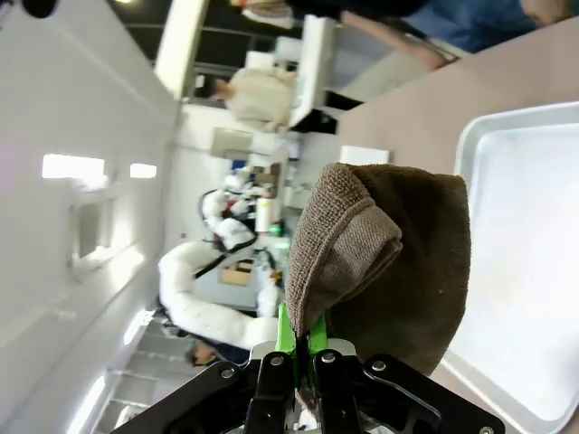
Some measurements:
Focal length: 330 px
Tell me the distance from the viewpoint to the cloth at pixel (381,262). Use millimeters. 121 mm
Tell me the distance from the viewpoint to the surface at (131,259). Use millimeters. 4085 mm
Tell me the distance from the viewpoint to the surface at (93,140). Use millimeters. 2627 mm
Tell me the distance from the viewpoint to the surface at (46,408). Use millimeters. 1757 mm
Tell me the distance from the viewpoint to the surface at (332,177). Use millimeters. 126 mm
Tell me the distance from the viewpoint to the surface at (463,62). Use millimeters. 466 mm
